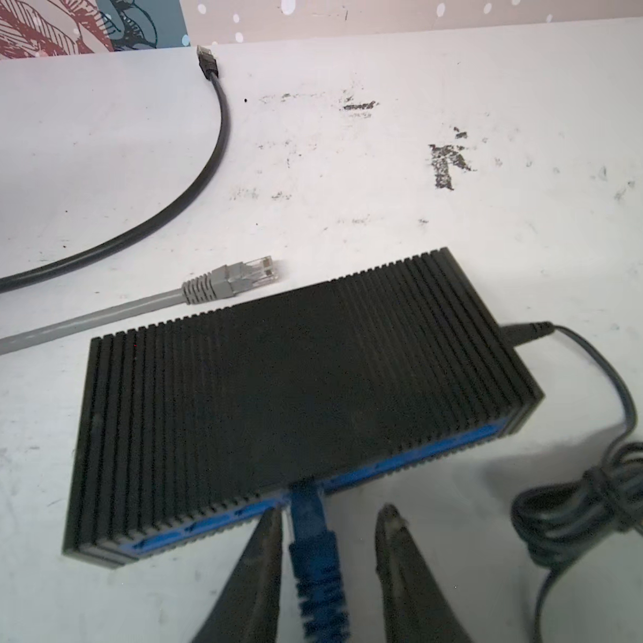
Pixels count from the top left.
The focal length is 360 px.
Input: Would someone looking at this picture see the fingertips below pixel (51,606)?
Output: no
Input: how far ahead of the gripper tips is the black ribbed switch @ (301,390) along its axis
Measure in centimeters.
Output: approximately 3.3 centimeters
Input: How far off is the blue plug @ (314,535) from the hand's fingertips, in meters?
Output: approximately 0.005 meters
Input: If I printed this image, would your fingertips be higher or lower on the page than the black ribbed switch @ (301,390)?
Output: lower
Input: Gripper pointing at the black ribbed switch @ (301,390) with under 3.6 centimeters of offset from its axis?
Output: yes
